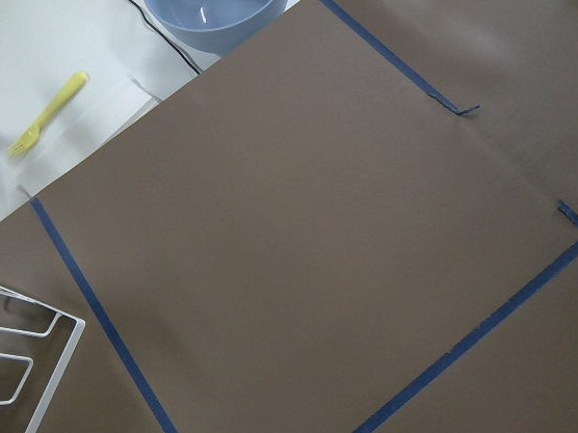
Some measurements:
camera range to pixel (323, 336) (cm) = 43.1
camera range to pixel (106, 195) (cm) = 52.1
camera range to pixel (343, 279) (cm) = 44.7
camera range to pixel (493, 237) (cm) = 43.8
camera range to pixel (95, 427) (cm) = 43.7
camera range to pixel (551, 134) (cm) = 46.3
